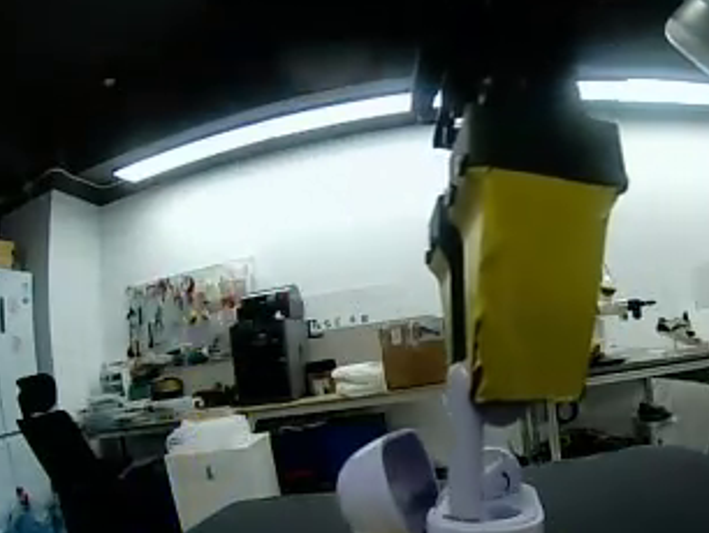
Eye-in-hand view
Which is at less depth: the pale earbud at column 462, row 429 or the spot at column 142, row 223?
the pale earbud at column 462, row 429
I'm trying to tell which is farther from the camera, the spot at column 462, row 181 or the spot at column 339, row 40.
the spot at column 339, row 40
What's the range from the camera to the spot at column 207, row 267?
11.4 ft
